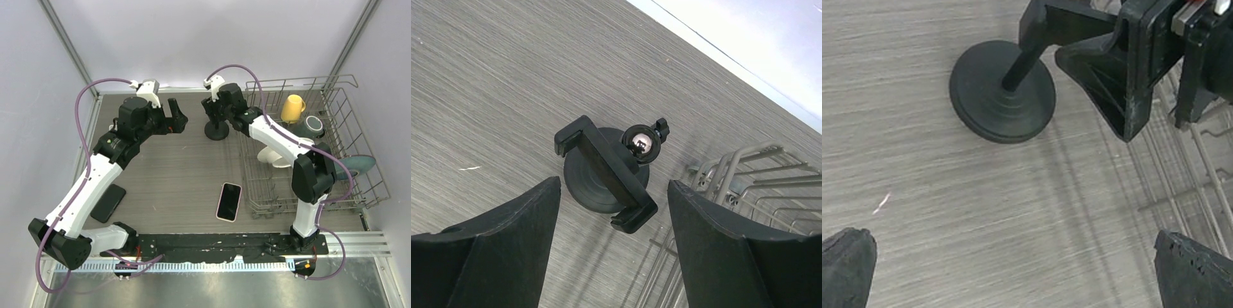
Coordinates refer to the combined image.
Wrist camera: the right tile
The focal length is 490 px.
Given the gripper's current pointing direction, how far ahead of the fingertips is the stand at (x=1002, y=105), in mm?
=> 285 millimetres
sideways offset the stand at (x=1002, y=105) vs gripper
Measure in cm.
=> Left: 1.6 centimetres
